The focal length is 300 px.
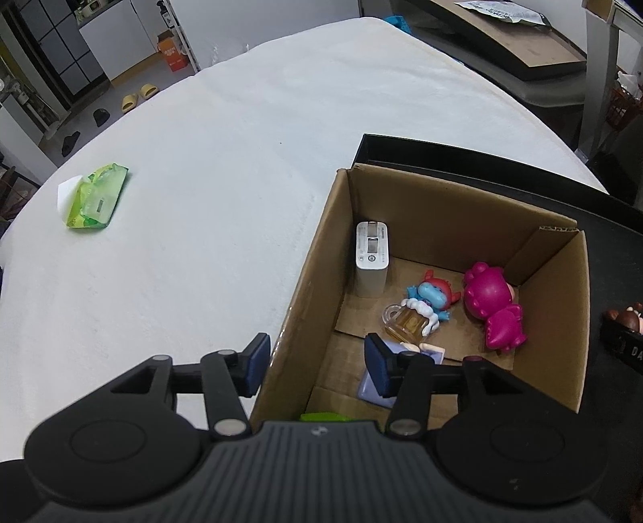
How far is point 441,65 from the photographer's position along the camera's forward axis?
354 millimetres

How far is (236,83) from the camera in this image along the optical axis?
420mm

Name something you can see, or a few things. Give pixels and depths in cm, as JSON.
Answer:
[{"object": "mug", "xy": [422, 308], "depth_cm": 18.6}, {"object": "cardboard box", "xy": [442, 209], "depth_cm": 16.5}, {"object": "white charger", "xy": [372, 258], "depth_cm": 18.5}, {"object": "white table", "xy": [201, 181], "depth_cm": 32.2}, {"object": "green wipes pack", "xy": [97, 197], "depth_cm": 31.3}]

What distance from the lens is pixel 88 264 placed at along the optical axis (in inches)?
12.06

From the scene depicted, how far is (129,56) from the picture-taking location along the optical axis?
63.59 inches

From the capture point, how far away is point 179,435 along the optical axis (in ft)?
0.172

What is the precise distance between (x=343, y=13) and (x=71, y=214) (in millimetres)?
1579

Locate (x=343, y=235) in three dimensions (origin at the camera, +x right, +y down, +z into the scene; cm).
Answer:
(1.6, -2.0, 18.3)

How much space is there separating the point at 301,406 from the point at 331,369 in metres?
0.039

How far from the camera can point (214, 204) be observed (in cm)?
30.1

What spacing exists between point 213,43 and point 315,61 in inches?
42.16

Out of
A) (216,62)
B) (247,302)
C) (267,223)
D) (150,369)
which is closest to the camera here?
(150,369)

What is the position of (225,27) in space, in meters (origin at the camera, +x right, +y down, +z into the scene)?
(-0.423, -1.110, 0.998)

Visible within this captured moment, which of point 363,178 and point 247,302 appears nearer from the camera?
point 363,178

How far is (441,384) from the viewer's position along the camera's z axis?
0.087 meters

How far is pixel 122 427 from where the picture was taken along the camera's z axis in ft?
0.166

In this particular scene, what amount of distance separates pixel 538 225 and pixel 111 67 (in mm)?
2859

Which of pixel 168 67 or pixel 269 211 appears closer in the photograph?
pixel 269 211
